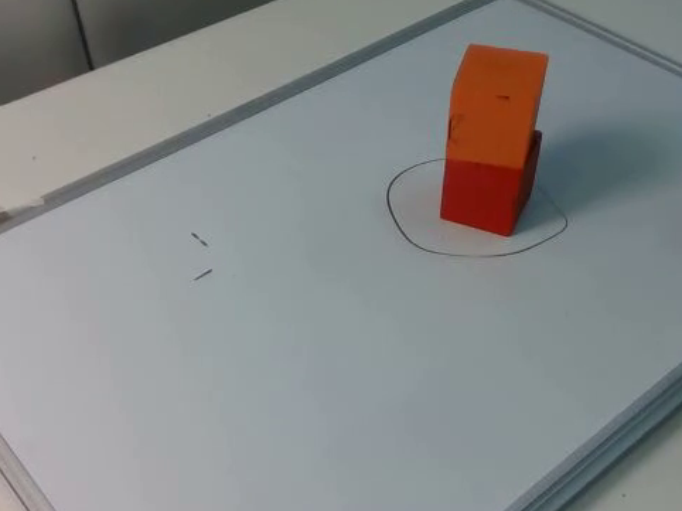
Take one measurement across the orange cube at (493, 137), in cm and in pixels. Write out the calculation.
Physical size ≈ 11.2 cm
Opposite edges: (485, 230), (502, 48)
Size in the image = √((502 - 485)² + (230 - 48)²) = 183 px
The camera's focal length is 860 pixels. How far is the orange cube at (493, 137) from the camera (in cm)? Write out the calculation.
Depth = focal length × physical size / size in the image = 860 × 11.2 / 183 = 52.6 cm
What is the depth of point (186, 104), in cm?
70.0
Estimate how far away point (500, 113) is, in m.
0.506
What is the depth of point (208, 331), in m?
0.520
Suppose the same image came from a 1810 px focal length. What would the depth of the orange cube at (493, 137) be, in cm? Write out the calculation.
Depth = focal length × physical size / size in the image = 1810 × 11.2 / 183 = 110.8 cm
